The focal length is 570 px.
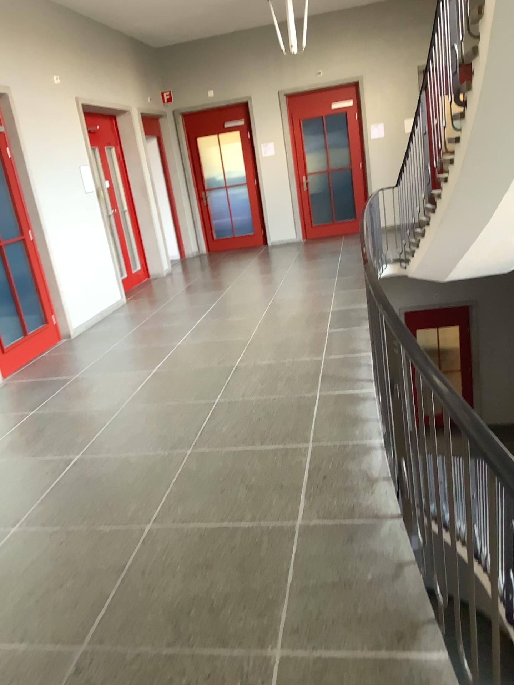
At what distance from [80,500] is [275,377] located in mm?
1691

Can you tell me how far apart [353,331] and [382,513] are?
8.28 feet

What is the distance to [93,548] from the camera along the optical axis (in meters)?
2.49

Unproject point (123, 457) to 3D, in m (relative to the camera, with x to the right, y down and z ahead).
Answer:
(-0.77, 0.67, 3.26)

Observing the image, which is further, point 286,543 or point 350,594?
point 286,543

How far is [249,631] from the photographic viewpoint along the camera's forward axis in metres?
1.93

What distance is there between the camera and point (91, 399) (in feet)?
13.9

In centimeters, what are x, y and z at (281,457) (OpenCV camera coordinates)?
(12, 62, 302)

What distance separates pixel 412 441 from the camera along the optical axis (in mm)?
1881

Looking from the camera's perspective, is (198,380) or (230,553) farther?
(198,380)

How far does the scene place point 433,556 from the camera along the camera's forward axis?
1861 millimetres

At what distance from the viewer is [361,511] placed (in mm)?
2479

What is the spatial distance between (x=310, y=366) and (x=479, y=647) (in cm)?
292

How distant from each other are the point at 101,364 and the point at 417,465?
3.63 m

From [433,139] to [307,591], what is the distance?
3.77m

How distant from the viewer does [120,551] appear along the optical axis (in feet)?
8.03

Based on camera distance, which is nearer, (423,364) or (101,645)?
(423,364)

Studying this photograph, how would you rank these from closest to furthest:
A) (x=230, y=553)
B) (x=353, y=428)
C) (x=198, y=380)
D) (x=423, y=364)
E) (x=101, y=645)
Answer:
(x=423, y=364)
(x=101, y=645)
(x=230, y=553)
(x=353, y=428)
(x=198, y=380)

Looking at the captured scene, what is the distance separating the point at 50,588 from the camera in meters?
2.28

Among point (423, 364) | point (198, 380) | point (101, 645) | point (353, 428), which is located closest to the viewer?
point (423, 364)

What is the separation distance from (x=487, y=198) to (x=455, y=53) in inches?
42.5

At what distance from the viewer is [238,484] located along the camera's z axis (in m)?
2.82

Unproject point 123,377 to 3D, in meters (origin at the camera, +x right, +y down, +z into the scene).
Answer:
(-1.08, 0.30, 4.58)
